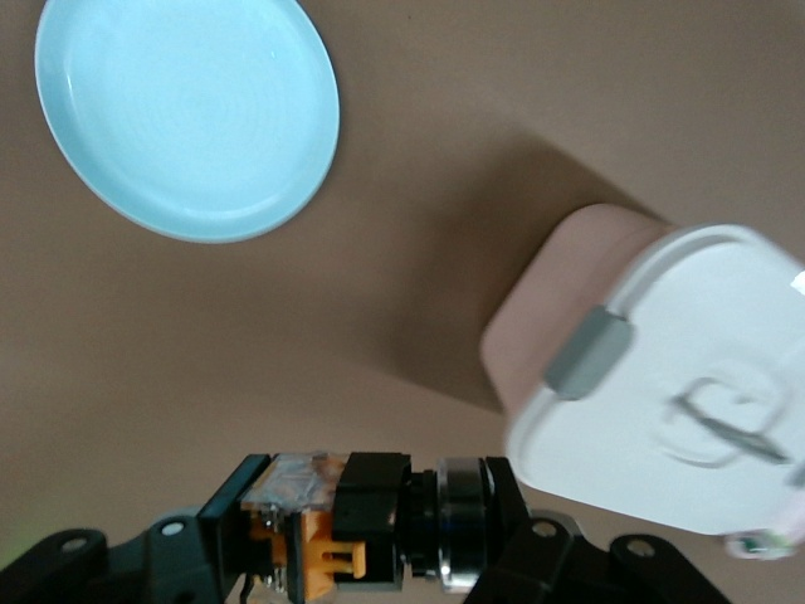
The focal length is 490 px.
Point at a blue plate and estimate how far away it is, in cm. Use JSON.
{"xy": [185, 116], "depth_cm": 33.3}
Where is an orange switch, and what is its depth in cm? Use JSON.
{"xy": [315, 556], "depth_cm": 11.9}
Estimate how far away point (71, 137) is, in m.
0.319
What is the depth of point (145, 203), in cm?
35.1
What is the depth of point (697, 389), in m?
0.361
